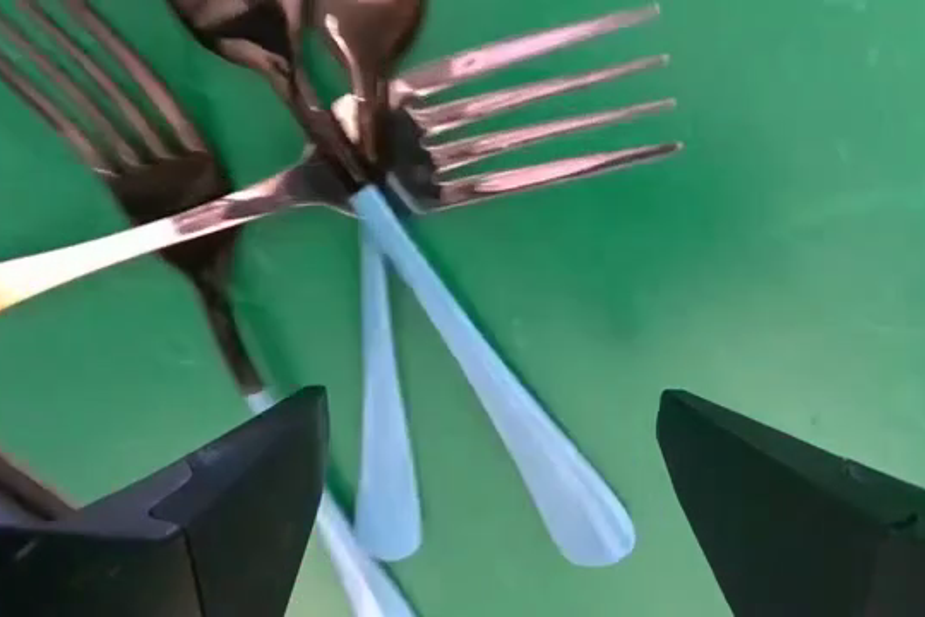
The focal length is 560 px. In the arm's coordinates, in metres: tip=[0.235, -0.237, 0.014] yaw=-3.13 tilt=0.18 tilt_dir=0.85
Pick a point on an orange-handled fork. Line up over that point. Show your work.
Orange-handled fork: pixel (11, 281)
Where the gripper would land: (500, 353)
Offset right in the image ~ -0.126 m
Offset up in the image ~ 0.009 m
Image right, in the arm's axes = (cos(yaw), sin(yaw)) = (cos(-3.13), sin(-3.13)) = (-1.000, -0.012)
Image up, in the arm's axes = (-sin(yaw), cos(yaw)) = (0.012, -1.000)
Move = offset right * image right + offset up * image up = -0.126 * (-1.000, -0.012) + 0.009 * (0.012, -1.000) = (0.126, -0.007) m
Goal = tip + move = (0.235, -0.237) + (0.126, -0.007) = (0.361, -0.244) m
Length of the move = sqrt(0.126**2 + (-0.007)**2) = 0.126 m
Lined up to begin with (within 0.02 m)? 0.126 >= 0.02, so no
